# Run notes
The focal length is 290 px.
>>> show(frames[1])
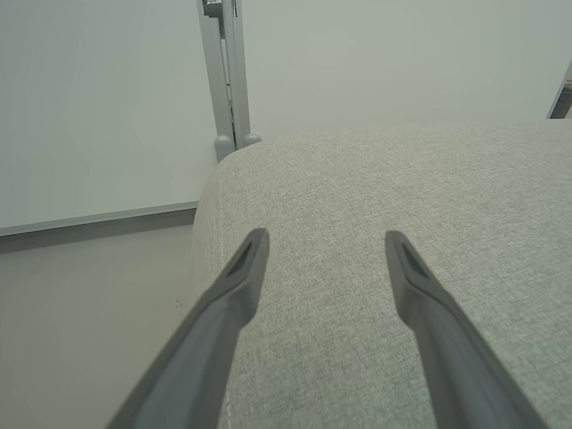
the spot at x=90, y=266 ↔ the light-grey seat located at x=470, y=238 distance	0.75 m
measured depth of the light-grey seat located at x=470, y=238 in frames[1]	0.17 m
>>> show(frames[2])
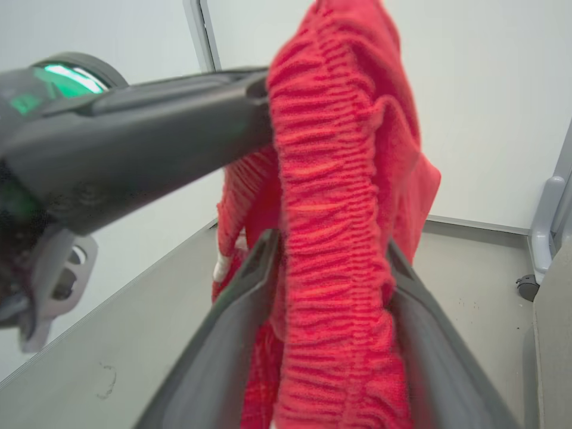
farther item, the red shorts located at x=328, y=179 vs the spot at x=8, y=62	The spot at x=8, y=62
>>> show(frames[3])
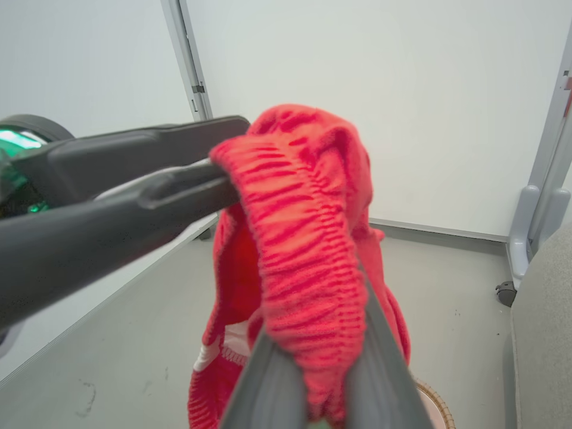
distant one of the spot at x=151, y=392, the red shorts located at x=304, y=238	The spot at x=151, y=392
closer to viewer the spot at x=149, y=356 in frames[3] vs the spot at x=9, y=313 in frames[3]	The spot at x=9, y=313 in frames[3]
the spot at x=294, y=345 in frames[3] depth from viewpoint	0.06 m
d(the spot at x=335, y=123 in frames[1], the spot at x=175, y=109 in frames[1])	0.36 m
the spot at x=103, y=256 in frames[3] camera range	0.08 m
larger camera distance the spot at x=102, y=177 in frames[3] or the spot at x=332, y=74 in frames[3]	The spot at x=332, y=74 in frames[3]
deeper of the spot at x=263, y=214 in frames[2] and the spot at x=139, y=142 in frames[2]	The spot at x=263, y=214 in frames[2]
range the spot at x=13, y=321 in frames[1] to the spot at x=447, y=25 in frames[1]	1.09 m
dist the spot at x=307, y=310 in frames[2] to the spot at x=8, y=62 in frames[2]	0.73 m
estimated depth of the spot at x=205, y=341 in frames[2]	0.07 m
